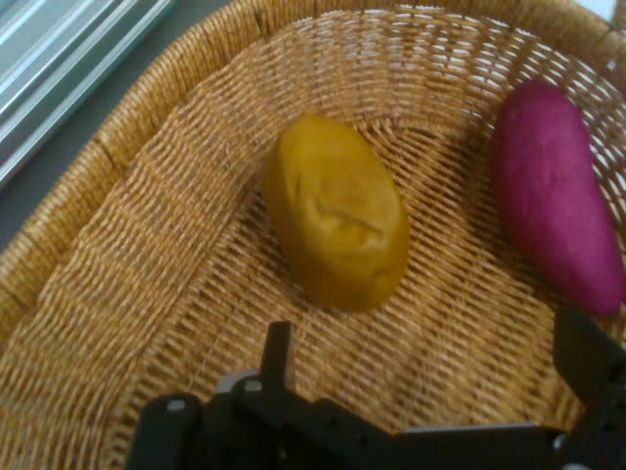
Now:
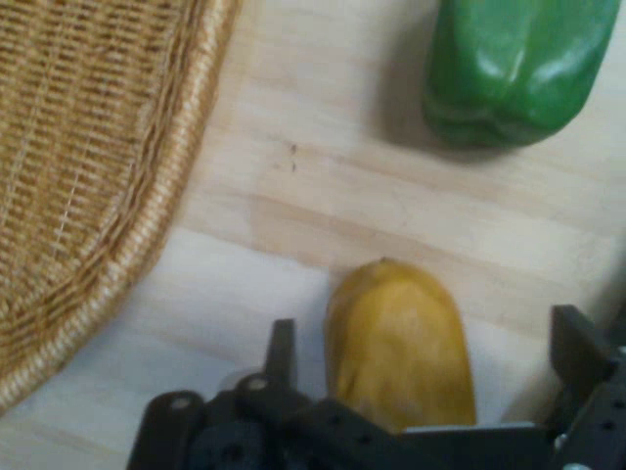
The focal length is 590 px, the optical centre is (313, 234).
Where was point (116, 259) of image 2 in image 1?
out of view
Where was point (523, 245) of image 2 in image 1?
out of view
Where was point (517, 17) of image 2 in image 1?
out of view
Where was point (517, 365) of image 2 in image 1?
out of view
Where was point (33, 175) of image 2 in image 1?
out of view
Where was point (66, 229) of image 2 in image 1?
out of view
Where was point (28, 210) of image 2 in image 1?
out of view
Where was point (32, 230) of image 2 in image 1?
out of view
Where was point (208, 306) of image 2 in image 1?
out of view
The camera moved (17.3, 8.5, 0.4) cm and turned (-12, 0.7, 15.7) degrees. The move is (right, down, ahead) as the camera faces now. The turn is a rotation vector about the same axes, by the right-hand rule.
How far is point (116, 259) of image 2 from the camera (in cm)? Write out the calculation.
Match in image 1: out of view, so can't triangulate
Estimated depth ≈ 19.9 cm
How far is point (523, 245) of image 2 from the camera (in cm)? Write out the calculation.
Match in image 1: out of view, so can't triangulate
Estimated depth ≈ 25.1 cm
